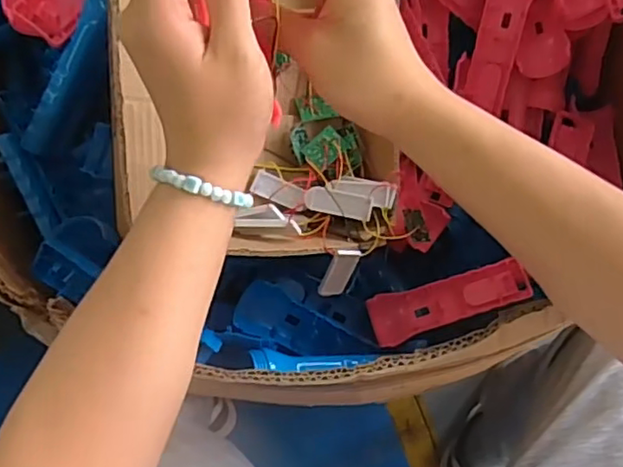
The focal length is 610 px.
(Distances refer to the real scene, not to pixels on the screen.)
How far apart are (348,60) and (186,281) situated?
0.145m

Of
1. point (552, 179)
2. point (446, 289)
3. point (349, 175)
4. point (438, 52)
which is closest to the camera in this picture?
point (552, 179)

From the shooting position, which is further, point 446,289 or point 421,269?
point 421,269

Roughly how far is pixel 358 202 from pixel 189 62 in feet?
0.770

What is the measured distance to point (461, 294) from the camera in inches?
22.92

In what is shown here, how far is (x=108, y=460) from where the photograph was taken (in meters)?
0.302

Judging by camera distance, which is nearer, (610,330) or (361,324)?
(610,330)

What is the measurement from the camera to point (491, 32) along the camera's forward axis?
0.609 metres

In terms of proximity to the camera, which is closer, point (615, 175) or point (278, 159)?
point (278, 159)

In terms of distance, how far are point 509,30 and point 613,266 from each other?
380 mm

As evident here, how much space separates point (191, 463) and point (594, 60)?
22.93 inches

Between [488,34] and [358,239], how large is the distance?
0.275m

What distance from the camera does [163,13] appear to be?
0.955ft

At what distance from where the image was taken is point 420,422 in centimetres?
105.5

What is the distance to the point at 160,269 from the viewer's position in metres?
0.315

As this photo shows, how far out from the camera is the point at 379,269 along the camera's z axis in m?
0.642

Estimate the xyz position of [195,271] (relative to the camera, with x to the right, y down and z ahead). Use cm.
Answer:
(-6.1, 2.1, 33.1)

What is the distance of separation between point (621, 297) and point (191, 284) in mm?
228

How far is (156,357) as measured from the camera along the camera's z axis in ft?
1.048

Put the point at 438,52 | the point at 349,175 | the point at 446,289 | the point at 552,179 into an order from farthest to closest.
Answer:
the point at 438,52 → the point at 446,289 → the point at 349,175 → the point at 552,179

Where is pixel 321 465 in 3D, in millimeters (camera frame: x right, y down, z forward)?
(22, 446, 1143)

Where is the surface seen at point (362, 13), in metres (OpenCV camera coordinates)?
(0.028, -0.113, 0.316)

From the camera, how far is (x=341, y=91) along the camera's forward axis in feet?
1.105
